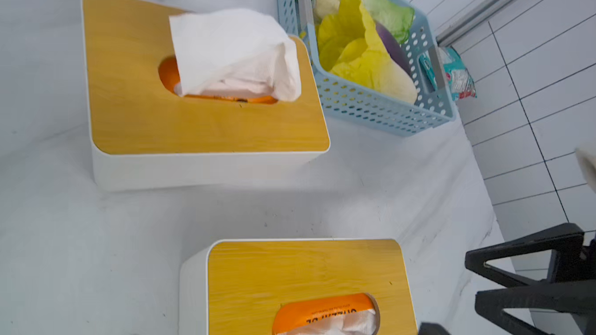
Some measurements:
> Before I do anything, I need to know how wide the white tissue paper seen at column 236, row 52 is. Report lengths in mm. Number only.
63
